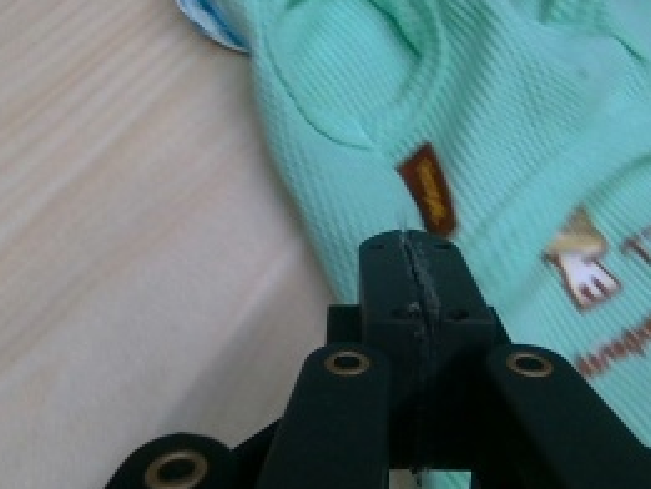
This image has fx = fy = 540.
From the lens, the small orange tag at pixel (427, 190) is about 14.9 centimeters away.
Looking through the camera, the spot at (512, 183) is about 15.0 centimeters away.
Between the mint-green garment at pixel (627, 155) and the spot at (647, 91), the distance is 3.0 centimeters.
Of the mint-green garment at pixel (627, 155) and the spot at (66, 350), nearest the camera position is the spot at (66, 350).
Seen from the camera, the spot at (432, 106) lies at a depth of 16.3 centimeters.
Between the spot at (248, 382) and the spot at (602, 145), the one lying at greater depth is the spot at (602, 145).
